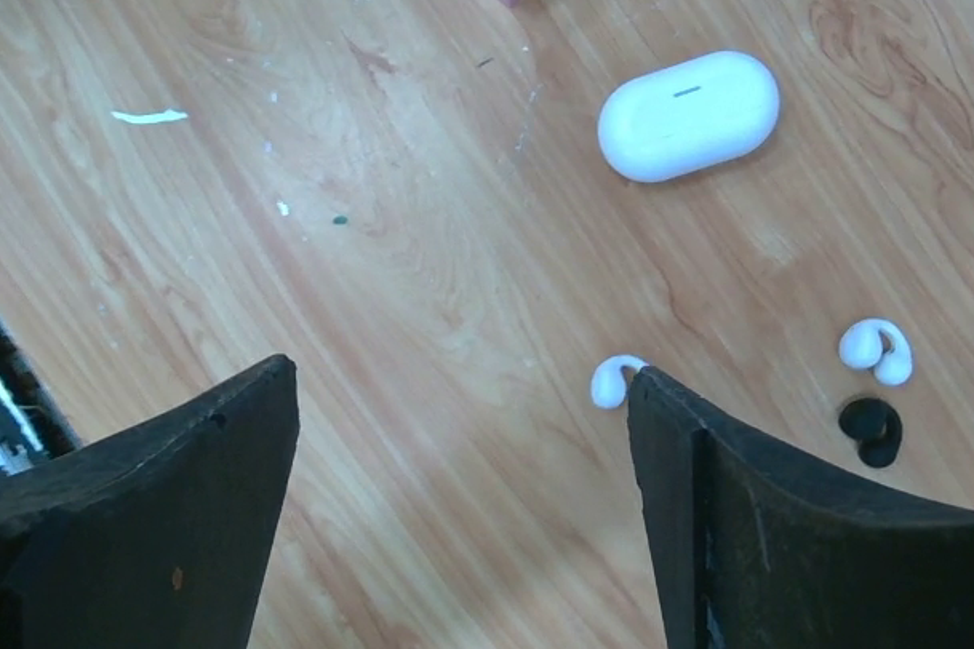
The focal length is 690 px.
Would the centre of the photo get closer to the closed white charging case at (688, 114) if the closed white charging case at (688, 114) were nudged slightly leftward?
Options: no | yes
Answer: yes
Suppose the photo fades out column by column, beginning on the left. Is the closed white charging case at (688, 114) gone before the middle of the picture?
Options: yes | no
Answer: no
